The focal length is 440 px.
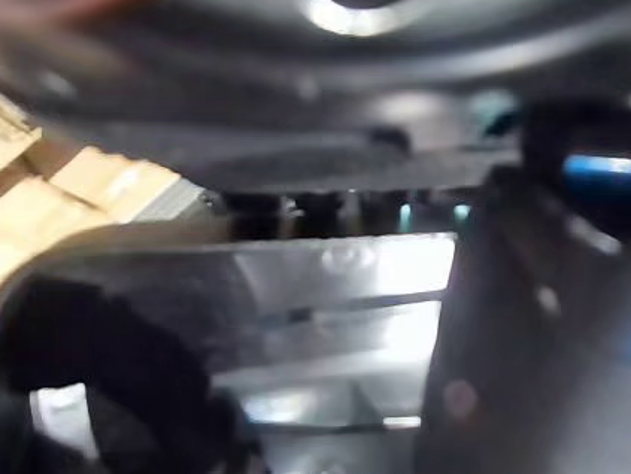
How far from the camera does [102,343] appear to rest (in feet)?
0.352

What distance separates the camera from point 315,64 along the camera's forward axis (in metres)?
0.049

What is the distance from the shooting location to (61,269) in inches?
3.84

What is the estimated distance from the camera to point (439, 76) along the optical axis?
48 millimetres

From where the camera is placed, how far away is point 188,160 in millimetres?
63

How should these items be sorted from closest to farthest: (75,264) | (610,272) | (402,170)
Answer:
(610,272)
(402,170)
(75,264)

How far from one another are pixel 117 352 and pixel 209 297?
1.04 inches

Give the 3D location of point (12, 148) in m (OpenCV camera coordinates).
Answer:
(-0.293, -0.084, 0.461)

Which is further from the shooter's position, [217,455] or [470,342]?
[217,455]

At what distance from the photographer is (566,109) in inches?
1.93

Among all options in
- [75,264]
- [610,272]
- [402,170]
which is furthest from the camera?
[75,264]

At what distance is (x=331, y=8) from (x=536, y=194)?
0.092 ft

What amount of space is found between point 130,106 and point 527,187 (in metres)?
0.045

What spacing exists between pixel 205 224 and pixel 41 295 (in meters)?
0.037

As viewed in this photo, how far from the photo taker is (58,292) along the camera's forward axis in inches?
3.92

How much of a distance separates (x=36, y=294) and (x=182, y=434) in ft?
0.162

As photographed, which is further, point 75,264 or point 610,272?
point 75,264

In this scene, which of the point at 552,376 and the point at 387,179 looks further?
the point at 387,179

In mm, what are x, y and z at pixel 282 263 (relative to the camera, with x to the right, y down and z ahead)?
(-8, 6, 106)

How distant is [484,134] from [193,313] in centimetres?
8.1

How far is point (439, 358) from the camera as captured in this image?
61 mm

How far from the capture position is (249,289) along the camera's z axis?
0.354 feet

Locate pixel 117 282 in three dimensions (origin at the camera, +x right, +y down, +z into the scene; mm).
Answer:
(-45, 11, 103)
